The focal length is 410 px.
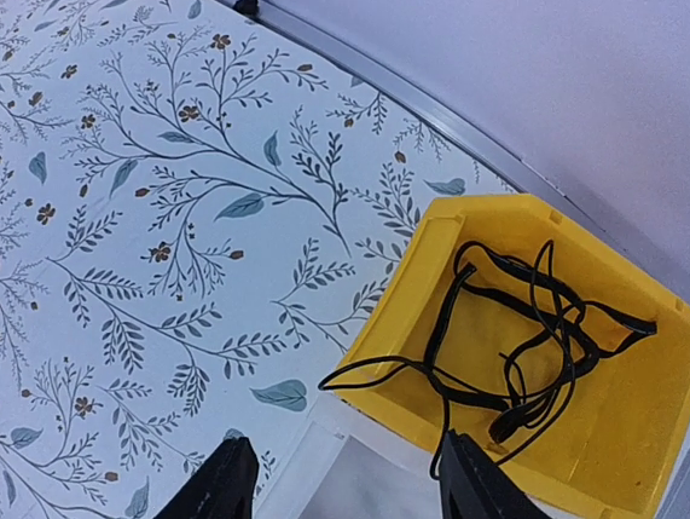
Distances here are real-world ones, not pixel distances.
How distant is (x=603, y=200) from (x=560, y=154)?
4.9cm

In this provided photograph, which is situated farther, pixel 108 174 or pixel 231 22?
pixel 231 22

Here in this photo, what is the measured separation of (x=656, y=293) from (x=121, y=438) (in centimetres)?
31.1

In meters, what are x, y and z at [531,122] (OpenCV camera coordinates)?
(0.130, -0.094, 0.257)

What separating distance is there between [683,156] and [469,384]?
18.9 centimetres

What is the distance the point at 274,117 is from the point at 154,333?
165mm

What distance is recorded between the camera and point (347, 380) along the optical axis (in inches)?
7.45

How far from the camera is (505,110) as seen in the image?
0.874 ft

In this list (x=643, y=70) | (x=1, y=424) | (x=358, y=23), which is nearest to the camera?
(x=643, y=70)

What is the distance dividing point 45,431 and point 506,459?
0.896 feet

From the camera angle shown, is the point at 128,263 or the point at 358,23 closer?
the point at 128,263

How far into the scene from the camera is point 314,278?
9.62 inches

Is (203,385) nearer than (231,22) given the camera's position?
Yes

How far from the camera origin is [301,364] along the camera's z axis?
0.230 m

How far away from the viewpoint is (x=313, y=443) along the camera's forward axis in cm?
18.0

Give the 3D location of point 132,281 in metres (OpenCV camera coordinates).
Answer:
(-0.135, 0.015, 0.238)

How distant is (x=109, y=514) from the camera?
0.196 meters

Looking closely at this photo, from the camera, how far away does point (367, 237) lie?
25.3 centimetres

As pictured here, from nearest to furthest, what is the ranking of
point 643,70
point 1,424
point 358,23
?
point 643,70 → point 1,424 → point 358,23

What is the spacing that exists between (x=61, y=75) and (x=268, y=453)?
1.164 ft

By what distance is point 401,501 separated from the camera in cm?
20.6

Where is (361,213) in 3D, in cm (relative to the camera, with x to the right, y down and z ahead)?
(1.1, -2.9, 25.7)

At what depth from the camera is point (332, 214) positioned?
256 mm
